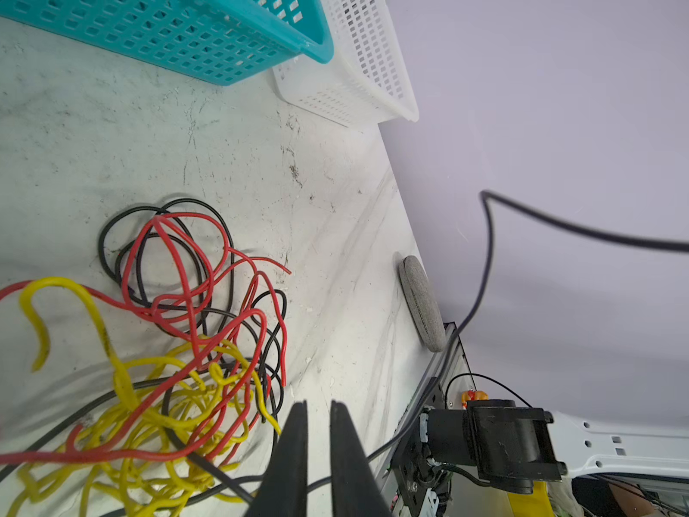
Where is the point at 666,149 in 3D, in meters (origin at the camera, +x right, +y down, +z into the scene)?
(0.511, -0.163, 0.505)

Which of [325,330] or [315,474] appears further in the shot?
[325,330]

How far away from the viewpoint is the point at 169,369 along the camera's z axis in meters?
0.176

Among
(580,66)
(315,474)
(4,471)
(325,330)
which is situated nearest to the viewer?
(4,471)

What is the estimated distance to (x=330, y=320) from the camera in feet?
1.071

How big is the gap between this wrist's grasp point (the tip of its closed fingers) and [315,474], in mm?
205

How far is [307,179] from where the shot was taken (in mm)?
357

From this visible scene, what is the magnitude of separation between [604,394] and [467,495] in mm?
340

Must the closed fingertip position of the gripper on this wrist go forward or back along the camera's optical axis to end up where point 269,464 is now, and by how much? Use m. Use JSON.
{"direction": "back", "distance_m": 0.026}

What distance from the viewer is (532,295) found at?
63.4cm

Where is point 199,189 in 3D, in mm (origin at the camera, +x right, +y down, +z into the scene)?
(-118, -52, 227)

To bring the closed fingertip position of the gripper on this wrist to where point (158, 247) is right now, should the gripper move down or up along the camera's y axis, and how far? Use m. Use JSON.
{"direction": "up", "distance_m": 0.057}

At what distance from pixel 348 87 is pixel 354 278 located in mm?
214

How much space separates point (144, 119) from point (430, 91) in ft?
1.965

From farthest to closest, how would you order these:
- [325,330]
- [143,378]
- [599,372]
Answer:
[599,372] → [325,330] → [143,378]

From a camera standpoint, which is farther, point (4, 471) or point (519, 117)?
point (519, 117)

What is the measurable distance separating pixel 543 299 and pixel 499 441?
1.243 ft

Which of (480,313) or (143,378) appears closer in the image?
(143,378)

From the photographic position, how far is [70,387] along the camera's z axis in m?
0.137

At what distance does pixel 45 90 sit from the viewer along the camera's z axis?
0.157 m

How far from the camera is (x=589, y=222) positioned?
1.860ft

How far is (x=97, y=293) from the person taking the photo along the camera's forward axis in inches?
5.90

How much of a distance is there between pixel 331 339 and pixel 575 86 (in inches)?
23.30

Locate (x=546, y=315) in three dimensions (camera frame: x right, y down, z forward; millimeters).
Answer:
(409, 109, 631)

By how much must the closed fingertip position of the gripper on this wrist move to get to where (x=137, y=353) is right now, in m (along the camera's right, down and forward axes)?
(-0.115, 0.003, 0.070)

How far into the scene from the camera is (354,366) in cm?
34.1

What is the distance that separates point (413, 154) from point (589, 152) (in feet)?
1.013
